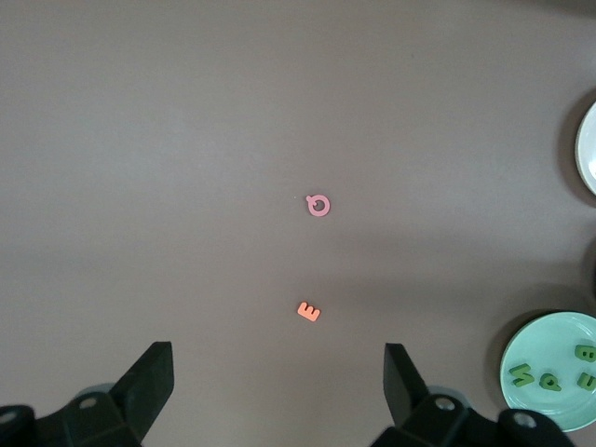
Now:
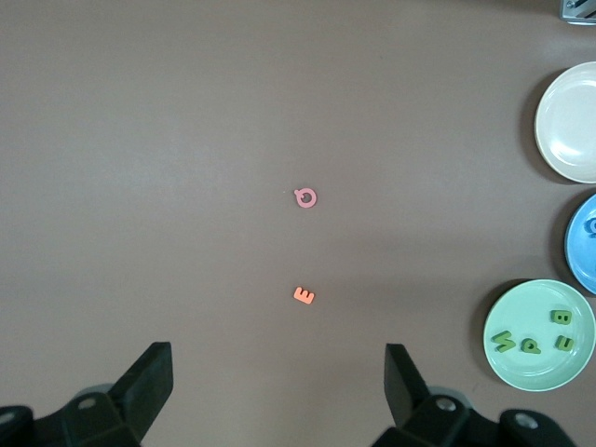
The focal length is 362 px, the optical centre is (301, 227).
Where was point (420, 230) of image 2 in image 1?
[440, 249]
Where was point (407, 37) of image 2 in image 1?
[443, 35]
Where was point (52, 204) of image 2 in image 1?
[39, 193]
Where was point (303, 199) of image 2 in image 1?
[315, 207]
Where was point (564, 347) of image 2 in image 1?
[587, 386]
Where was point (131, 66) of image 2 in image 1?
[135, 46]
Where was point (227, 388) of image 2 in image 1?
[219, 405]
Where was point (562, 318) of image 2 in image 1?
[588, 354]
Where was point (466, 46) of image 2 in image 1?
[507, 49]
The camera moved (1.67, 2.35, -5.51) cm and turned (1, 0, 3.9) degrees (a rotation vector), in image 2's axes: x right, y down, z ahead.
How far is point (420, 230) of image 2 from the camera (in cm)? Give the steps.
Same point in image 1: (440, 249)
Lens distortion: small
Without the rotation = (440, 249) rotated by (-1, 0, -3.9) degrees = (442, 246)
Shift in x = 442 - 420 = 22 px
Pixels from centre = 442 - 301 = 141 px
Depth = (focal length · move right - pixels from centre · move ahead) / shift = (362 · 1.67 - 141 · (-5.51)) / 22 = (604.54 - (-776.91)) / 22 = 1381.45 / 22 = 62.8 cm
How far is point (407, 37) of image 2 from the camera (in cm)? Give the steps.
Same point in image 1: (443, 35)
Lens distortion: small
Without the rotation = (443, 35) rotated by (-1, 0, -3.9) degrees = (429, 34)
Shift in x = 429 - 407 = 22 px
Pixels from centre = 429 - 301 = 128 px
Depth = (focal length · move right - pixels from centre · move ahead) / shift = (362 · 1.67 - 128 · (-5.51)) / 22 = (604.54 - (-705.28)) / 22 = 1309.82 / 22 = 59.5 cm
